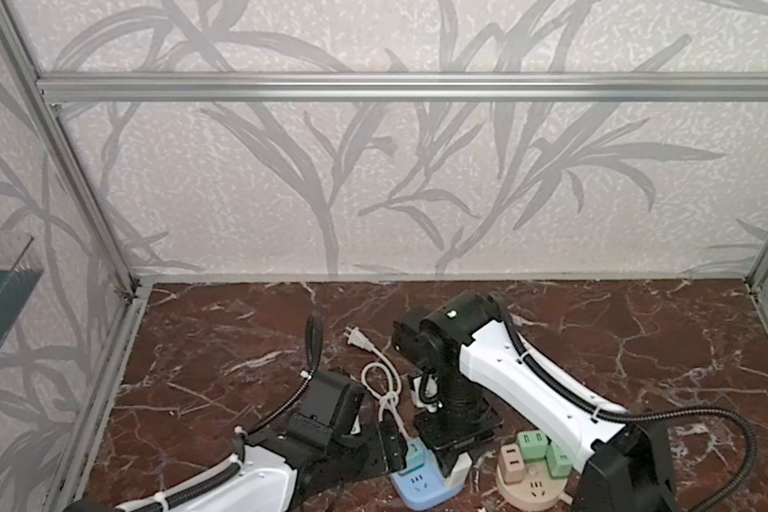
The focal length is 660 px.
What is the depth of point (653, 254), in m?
1.262
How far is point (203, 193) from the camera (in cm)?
113.4
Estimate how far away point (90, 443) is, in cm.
104.9
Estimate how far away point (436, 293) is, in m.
1.223
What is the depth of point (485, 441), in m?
0.846
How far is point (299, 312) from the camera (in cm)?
119.8
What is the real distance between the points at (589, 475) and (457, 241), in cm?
69.4
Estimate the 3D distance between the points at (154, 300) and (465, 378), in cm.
73.3
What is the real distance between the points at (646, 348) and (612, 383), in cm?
11.1
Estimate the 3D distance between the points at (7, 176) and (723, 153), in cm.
109.4
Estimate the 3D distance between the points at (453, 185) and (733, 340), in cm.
55.7
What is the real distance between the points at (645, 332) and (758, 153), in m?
0.344
